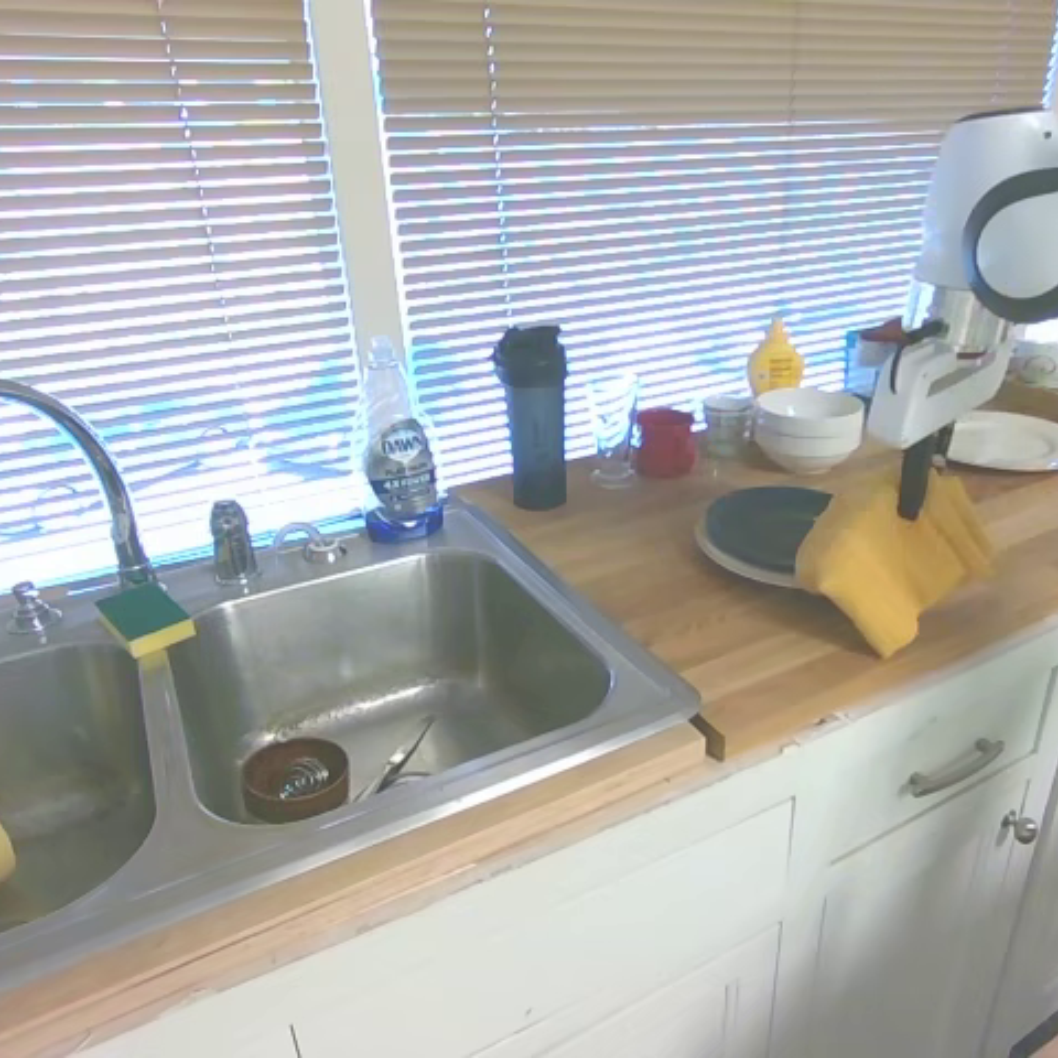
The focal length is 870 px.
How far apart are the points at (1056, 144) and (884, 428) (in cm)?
24.0
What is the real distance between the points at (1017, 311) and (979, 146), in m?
0.15
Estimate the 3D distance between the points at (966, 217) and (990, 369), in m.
0.18
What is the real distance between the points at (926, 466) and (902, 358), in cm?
14.0
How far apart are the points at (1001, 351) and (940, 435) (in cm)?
10.2
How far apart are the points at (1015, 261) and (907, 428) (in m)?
0.17
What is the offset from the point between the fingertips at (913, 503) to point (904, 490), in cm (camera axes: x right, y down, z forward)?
-1.2, -1.2, -1.0
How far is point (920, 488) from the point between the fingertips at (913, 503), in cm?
2.8
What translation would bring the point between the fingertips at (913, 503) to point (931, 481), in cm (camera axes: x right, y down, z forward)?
1.0, -2.0, -1.8
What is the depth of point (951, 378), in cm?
76.0
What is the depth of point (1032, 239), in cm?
57.6
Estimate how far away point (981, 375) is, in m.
0.80
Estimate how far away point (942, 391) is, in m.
0.75
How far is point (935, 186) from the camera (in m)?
0.70
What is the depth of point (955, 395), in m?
0.77
